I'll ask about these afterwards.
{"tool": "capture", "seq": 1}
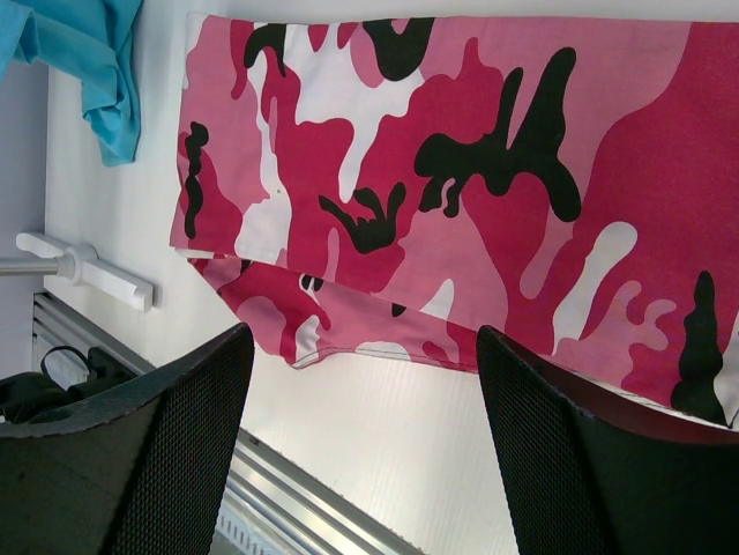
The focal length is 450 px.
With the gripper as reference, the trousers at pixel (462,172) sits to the right.
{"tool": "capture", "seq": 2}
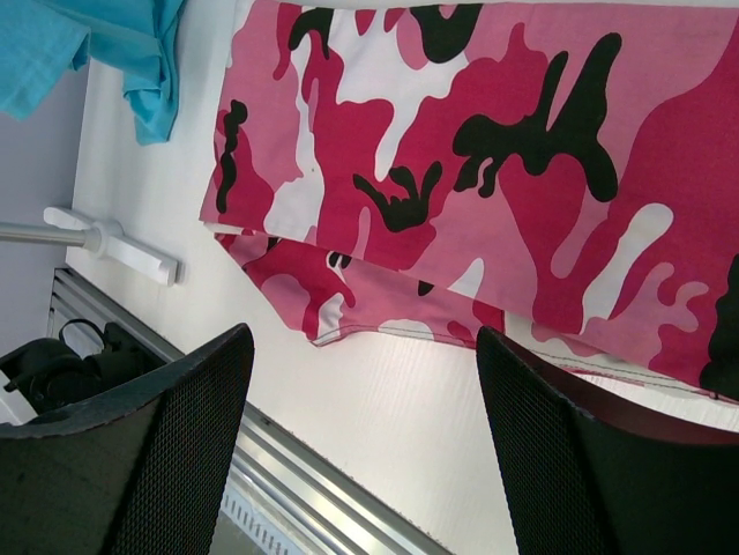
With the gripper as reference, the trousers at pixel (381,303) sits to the right.
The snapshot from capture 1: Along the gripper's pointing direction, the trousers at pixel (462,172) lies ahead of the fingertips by 0.155 m.
